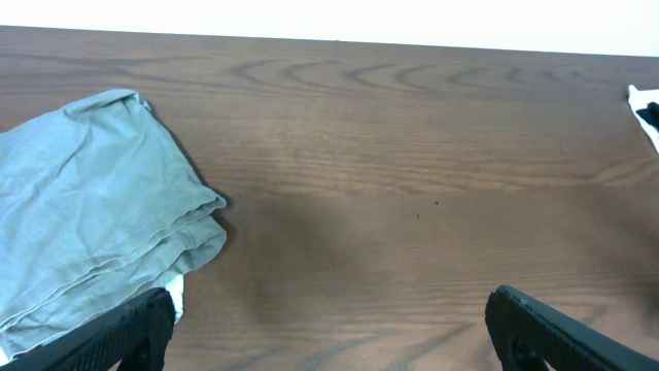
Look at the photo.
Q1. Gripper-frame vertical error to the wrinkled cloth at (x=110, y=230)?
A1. down: 11.1 cm

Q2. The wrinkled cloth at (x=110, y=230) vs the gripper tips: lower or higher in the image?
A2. higher

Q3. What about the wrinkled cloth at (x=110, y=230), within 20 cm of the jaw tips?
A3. nope

